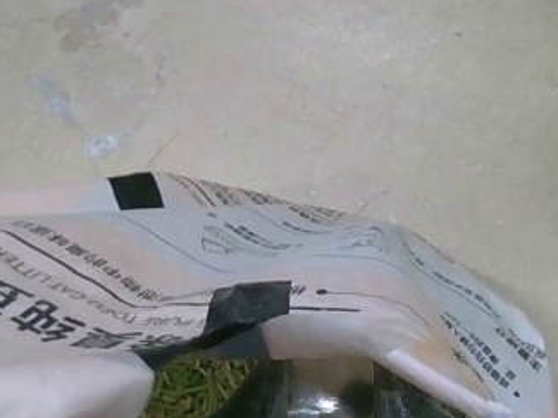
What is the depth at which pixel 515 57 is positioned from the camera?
311mm

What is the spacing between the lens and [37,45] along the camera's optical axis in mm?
403

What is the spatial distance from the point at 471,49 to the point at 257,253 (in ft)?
0.61

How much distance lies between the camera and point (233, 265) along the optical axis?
0.18 meters

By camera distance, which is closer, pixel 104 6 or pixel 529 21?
pixel 529 21

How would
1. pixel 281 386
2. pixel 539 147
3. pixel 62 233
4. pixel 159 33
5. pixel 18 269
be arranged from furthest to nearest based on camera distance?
pixel 159 33, pixel 539 147, pixel 62 233, pixel 18 269, pixel 281 386

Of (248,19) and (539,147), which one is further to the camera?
(248,19)

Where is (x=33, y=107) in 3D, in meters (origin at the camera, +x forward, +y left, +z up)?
(0.397, 0.135, 0.055)

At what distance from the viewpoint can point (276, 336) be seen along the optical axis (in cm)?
13.2

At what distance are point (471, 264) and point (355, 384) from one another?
0.598 feet

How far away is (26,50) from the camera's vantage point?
0.41m

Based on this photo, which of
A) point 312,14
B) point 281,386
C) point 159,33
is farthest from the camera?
point 159,33

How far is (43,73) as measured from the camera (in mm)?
398

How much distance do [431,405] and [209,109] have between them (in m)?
0.27

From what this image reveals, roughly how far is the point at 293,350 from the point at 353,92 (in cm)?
22.1

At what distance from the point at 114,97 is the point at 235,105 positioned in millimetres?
71

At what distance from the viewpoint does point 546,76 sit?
305 millimetres

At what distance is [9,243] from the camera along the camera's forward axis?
16.4 cm

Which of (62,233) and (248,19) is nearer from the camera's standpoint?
(62,233)

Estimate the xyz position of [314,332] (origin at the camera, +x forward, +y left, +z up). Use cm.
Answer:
(13.2, -0.7, -2.5)

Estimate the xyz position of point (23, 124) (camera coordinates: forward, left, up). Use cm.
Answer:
(39.7, 14.1, 4.5)

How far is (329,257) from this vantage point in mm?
178

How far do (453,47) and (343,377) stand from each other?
0.750 ft
